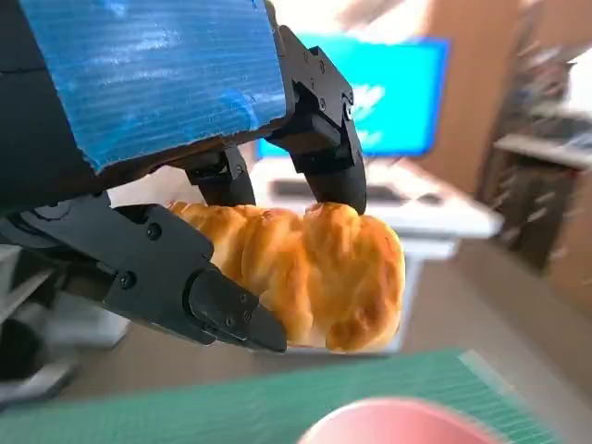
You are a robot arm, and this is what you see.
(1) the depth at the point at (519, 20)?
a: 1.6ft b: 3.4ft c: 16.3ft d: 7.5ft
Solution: d
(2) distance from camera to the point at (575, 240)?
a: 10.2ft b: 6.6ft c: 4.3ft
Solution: b
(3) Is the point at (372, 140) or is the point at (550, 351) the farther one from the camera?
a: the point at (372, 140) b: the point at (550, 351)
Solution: b
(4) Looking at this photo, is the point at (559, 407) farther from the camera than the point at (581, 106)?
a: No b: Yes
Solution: a
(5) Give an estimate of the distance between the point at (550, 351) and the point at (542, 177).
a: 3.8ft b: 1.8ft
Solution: a
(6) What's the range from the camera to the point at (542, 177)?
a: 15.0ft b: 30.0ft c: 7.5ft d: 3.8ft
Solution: c
